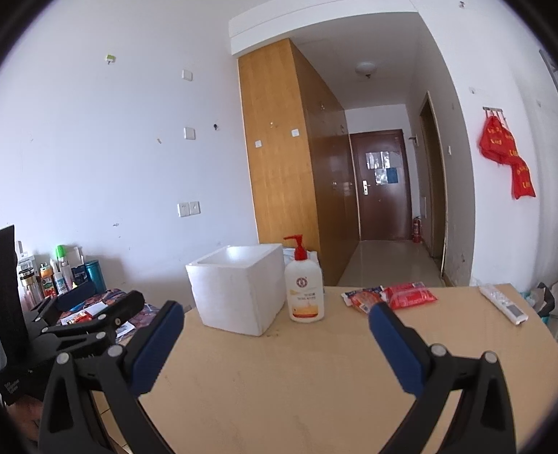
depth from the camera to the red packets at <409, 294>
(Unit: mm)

about 430 mm

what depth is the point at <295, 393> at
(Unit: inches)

about 10 in

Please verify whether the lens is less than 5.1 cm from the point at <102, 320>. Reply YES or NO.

NO

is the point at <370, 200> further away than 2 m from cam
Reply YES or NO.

YES

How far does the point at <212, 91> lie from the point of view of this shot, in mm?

about 1502 mm

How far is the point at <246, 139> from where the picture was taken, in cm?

about 191 cm

